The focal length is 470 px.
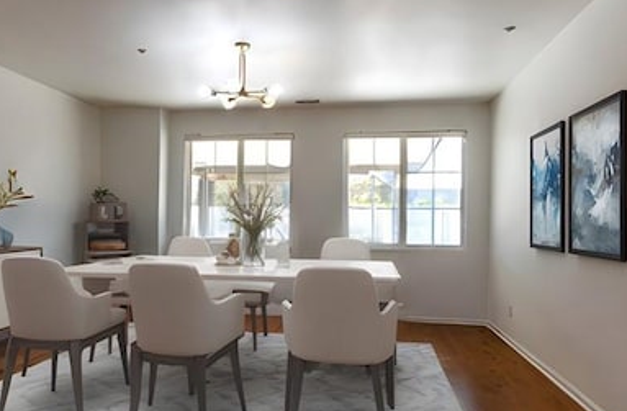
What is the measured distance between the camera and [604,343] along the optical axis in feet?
9.09

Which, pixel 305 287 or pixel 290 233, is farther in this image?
pixel 290 233

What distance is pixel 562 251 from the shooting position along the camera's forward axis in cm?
333

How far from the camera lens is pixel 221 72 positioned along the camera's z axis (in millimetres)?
4296

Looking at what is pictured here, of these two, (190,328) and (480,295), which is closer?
(190,328)

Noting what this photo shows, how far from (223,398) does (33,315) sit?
1.23 metres

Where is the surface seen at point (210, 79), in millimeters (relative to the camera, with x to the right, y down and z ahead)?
(-997, -1197, 4497)

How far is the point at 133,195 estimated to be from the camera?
568 centimetres

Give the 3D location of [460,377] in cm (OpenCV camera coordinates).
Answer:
(107, 126, 350)

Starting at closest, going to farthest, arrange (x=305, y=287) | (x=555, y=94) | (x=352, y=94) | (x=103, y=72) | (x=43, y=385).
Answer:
(x=305, y=287) < (x=43, y=385) < (x=555, y=94) < (x=103, y=72) < (x=352, y=94)

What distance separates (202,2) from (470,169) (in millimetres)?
3711

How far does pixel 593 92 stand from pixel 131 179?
4.77 metres

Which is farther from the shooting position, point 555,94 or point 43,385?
point 555,94

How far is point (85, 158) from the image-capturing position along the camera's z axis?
17.9 ft

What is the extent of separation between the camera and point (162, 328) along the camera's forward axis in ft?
7.63

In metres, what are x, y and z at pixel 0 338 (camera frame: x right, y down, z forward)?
(-2.64, 1.12, 3.76)

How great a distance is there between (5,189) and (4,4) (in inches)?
74.7

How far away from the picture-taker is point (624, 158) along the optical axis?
2576 mm

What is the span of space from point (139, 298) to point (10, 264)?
75 centimetres

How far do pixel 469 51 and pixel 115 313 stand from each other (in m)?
3.23

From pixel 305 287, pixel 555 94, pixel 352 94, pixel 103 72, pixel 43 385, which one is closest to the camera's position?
pixel 305 287

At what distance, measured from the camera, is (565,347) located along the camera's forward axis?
332 cm

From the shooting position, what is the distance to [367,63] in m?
4.06
